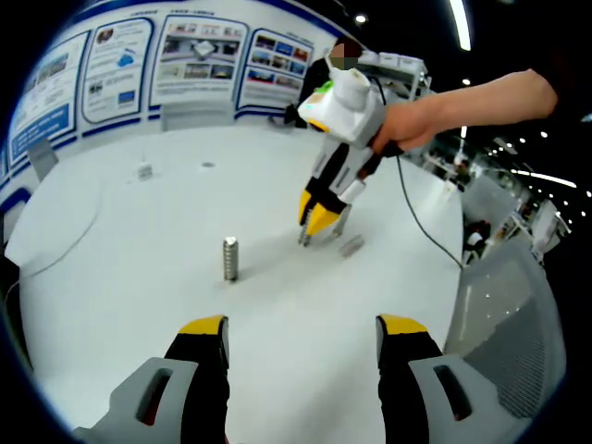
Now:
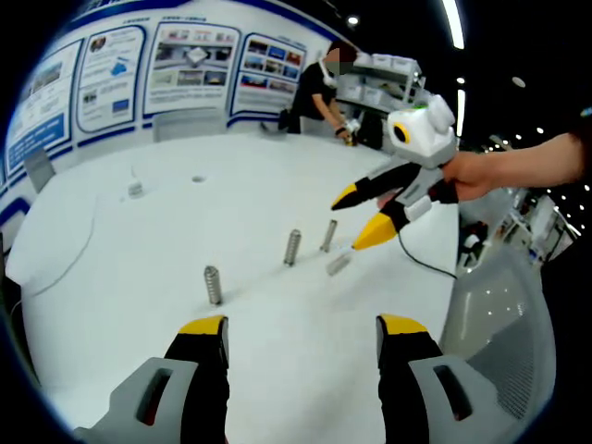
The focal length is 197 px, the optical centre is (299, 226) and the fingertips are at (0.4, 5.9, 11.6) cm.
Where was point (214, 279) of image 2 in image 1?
[232, 251]
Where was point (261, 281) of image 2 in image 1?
[274, 261]
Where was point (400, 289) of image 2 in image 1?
[411, 275]
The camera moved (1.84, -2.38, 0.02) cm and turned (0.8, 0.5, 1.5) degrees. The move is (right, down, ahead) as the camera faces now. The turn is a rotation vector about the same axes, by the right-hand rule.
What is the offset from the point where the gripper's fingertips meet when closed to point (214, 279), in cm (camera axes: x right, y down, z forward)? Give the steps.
Same point in image 1: (232, 251)
Lens distortion: too large to triangulate
Depth: about 17.5 cm
Right of the camera: about -8.3 cm
Down from the camera: about 5.2 cm
From the fingertips = (right, down, depth) - fingertips = (-8.3, 5.2, 17.5) - (0.4, 5.9, 11.6) = (-8.7, -0.7, 5.9) cm
Would the fingertips close on that exact spot? no
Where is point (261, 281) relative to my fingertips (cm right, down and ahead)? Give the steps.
Same point in image 1: (274, 261)
Lens distortion: too large to triangulate
Depth: about 24.5 cm
Right of the camera: about -4.9 cm
Down from the camera: about 7.1 cm
From the fingertips = (right, down, depth) - fingertips = (-4.9, 7.1, 24.5) - (0.4, 5.9, 11.6) = (-5.3, 1.2, 12.9) cm
Would the fingertips close on that exact spot? no
